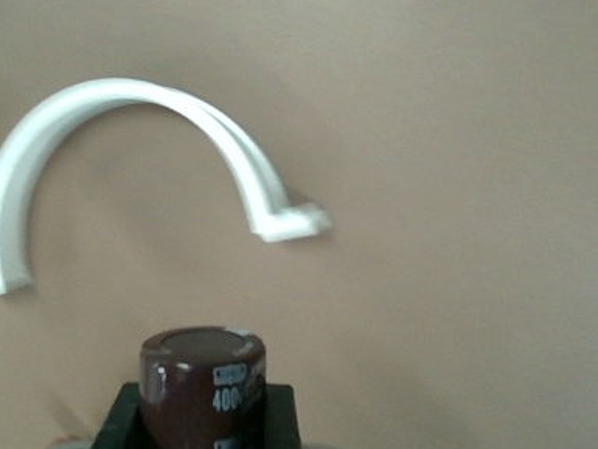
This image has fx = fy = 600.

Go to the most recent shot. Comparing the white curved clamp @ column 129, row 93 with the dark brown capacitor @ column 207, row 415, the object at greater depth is the white curved clamp.
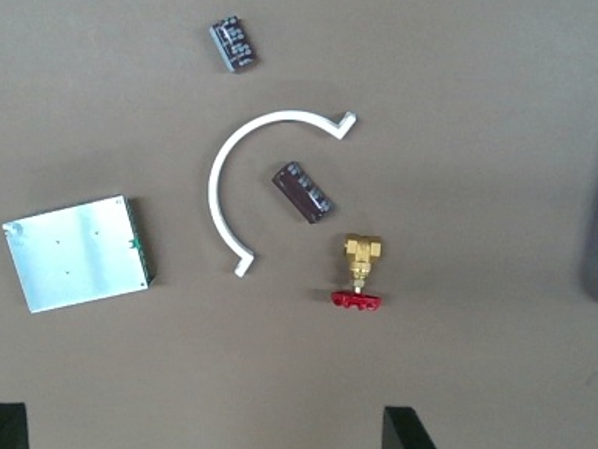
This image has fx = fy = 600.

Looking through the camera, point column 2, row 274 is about 63 centimeters away.
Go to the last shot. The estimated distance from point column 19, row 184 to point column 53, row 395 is 24 centimeters.
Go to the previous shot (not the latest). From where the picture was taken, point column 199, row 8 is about 29 centimeters away.
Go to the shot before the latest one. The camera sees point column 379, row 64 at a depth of 27 centimeters.
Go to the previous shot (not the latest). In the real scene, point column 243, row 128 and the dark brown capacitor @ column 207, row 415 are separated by 18 centimeters, point to point.
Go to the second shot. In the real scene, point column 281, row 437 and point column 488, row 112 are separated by 41 centimeters, point to point.
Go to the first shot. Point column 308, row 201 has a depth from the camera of 29 centimeters.
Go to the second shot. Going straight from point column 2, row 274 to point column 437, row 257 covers 47 centimeters.
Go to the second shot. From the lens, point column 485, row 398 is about 68 centimeters away.
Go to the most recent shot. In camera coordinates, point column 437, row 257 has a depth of 65 centimeters.
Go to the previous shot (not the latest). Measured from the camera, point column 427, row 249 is 28 centimeters away.
